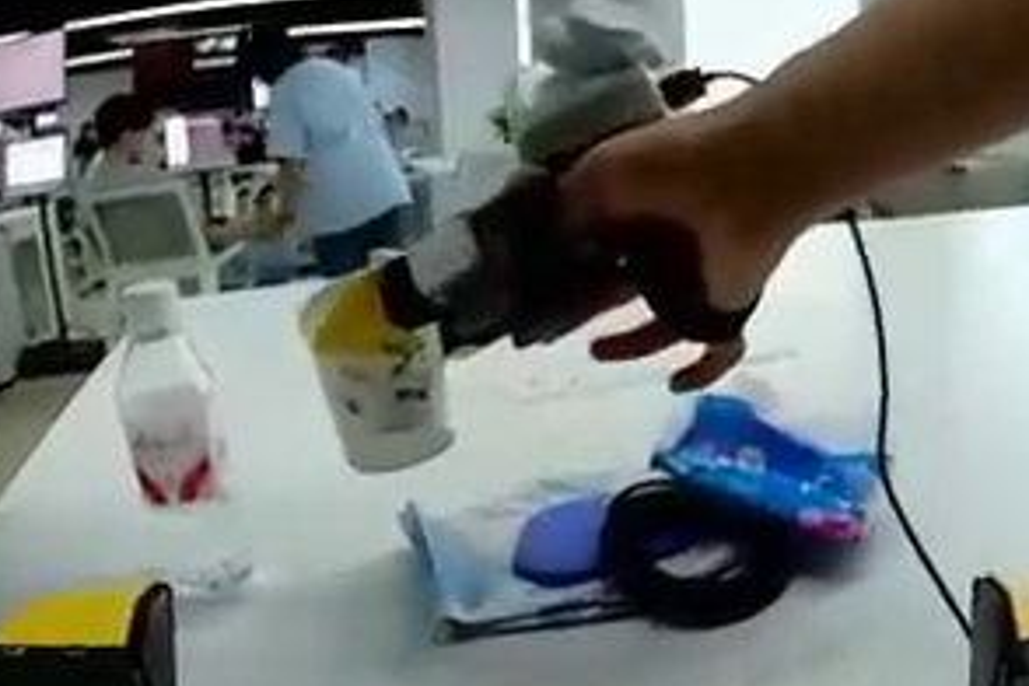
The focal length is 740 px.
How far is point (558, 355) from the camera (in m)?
0.76
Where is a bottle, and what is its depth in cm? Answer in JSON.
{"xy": [169, 411], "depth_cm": 33.9}
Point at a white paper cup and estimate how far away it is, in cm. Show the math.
Location: (386, 393)
Edges: (324, 389), (441, 351)
Size in the image = √((441 - 324)² + (389 - 351)²) = 123 px
Real size ≈ 5.8 cm
Depth = focal length · real size / size in the image = 740 · 5.8 / 123 = 34.9 cm
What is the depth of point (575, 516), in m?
0.43
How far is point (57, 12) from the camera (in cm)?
477.4
